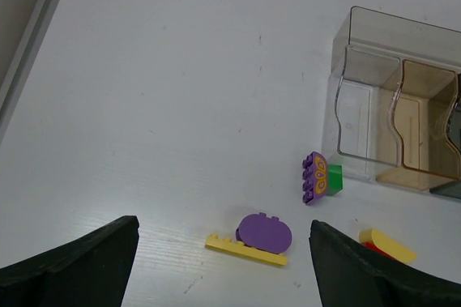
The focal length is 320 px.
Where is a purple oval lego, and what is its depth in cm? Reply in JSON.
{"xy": [261, 232], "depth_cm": 36.6}
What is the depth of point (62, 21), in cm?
44.4
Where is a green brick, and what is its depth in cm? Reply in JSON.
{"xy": [335, 170], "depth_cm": 39.9}
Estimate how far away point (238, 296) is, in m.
0.373
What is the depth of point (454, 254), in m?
0.422
